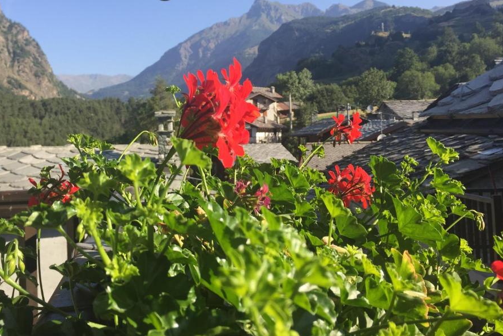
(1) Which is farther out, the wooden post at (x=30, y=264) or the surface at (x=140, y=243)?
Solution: wooden post at (x=30, y=264)
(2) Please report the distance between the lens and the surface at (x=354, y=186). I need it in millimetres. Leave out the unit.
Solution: 2146
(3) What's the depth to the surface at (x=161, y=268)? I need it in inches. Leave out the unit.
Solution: 76.9
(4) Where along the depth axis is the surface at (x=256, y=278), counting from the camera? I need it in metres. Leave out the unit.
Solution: 1.897
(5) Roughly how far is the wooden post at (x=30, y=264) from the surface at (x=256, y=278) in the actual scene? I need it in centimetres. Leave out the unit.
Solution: 118.7
